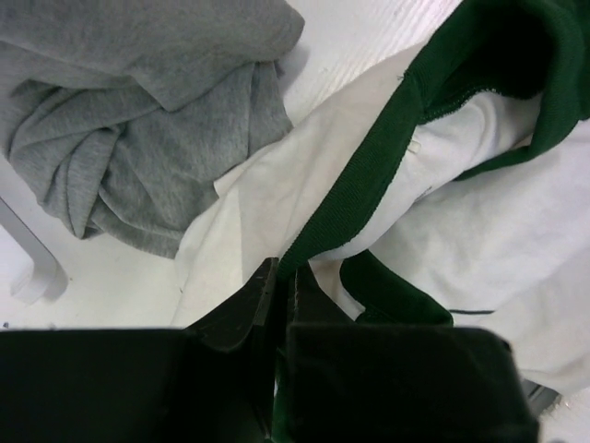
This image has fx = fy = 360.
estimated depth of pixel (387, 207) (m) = 0.152
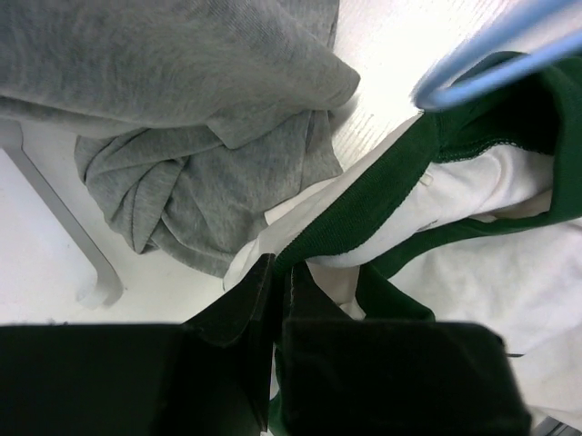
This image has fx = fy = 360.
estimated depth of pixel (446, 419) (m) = 0.029
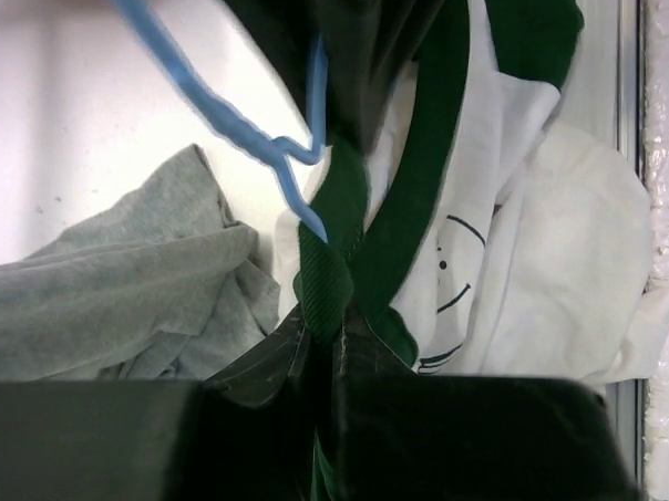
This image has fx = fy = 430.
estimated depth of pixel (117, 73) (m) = 0.407
